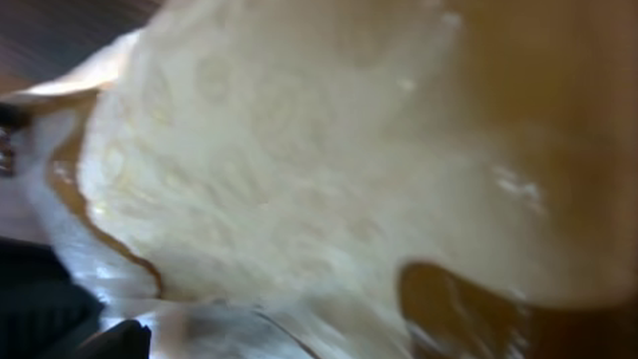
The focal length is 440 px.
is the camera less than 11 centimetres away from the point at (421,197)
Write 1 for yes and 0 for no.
1
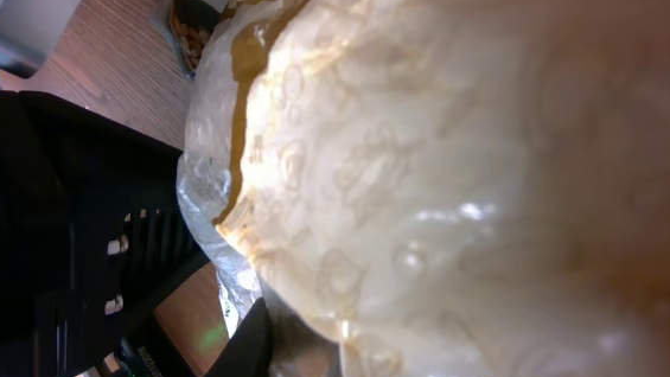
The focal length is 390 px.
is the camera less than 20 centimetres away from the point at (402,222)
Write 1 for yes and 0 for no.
1
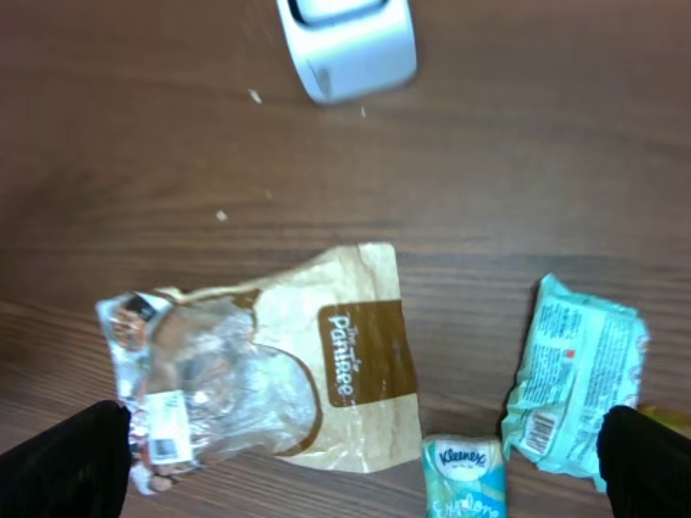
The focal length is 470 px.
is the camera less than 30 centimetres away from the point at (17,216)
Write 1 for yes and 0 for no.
0
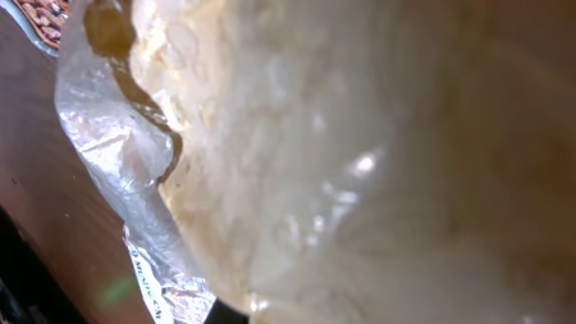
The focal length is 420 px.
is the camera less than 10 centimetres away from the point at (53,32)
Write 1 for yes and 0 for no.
0
